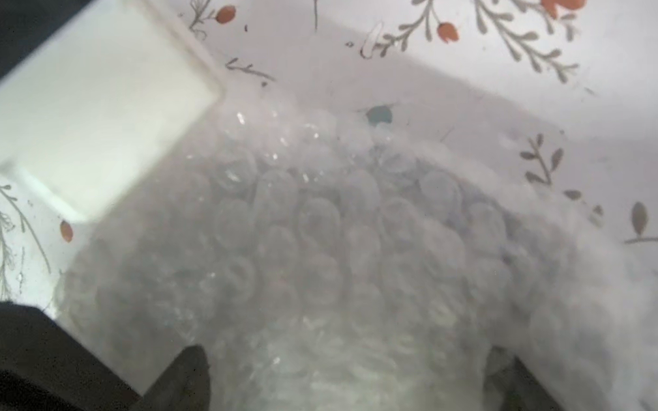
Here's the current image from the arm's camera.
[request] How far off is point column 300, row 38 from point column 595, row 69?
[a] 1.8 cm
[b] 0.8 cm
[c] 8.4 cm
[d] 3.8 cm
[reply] [c] 8.4 cm
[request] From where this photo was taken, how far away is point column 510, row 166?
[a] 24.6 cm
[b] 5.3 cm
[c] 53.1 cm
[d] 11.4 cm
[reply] [d] 11.4 cm
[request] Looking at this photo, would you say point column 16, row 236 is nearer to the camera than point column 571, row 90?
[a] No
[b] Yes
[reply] [a] No
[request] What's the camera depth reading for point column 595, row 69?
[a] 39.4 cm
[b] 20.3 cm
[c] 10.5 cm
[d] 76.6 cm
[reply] [c] 10.5 cm
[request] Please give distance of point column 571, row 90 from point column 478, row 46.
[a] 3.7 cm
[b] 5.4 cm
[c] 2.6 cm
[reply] [c] 2.6 cm
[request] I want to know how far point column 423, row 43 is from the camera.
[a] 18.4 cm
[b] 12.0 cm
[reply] [b] 12.0 cm
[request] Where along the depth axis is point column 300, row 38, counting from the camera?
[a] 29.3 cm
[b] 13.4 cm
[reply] [b] 13.4 cm
